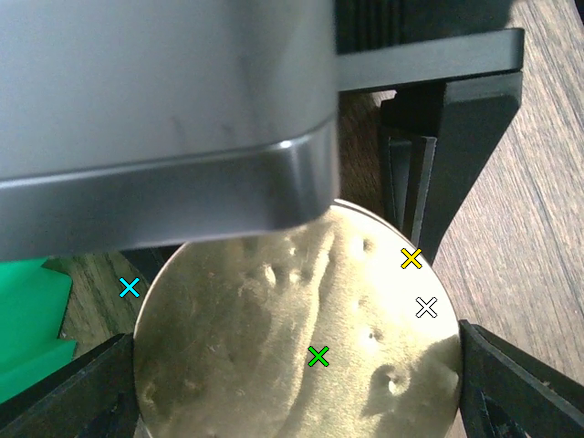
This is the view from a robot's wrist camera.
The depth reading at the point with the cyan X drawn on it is 0.156 m.
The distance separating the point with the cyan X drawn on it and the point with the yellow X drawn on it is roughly 0.125 m.
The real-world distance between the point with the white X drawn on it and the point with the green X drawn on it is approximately 0.028 m.
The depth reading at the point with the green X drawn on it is 0.086 m.
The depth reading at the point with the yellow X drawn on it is 0.086 m.
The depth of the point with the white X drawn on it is 0.086 m.
